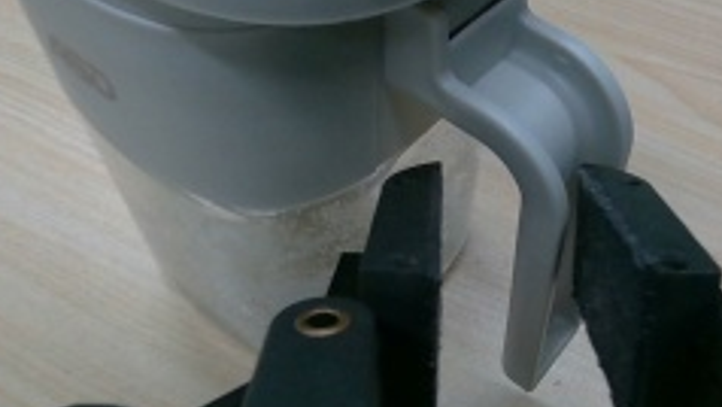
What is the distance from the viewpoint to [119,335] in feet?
0.561

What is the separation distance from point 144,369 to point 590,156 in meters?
0.117

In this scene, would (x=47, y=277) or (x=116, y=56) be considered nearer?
(x=116, y=56)

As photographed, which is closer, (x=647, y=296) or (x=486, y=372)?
(x=647, y=296)

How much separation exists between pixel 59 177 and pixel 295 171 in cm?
13.6

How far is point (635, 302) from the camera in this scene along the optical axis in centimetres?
7.3

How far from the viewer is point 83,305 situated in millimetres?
177

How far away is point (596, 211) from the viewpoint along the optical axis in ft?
0.286

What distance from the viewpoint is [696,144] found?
0.654 feet

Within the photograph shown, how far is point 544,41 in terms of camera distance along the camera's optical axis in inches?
3.69

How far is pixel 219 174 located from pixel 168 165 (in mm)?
10

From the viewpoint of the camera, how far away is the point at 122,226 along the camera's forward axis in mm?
191

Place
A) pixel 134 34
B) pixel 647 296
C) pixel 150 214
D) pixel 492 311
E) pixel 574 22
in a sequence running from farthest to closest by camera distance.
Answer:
1. pixel 574 22
2. pixel 492 311
3. pixel 150 214
4. pixel 134 34
5. pixel 647 296

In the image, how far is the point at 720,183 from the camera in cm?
18.9

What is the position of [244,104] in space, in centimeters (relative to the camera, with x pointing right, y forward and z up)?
(-1.7, 10.0, 1.5)

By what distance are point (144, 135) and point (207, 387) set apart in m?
0.073

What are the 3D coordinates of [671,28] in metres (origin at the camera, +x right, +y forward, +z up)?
(0.118, 0.235, 0.066)

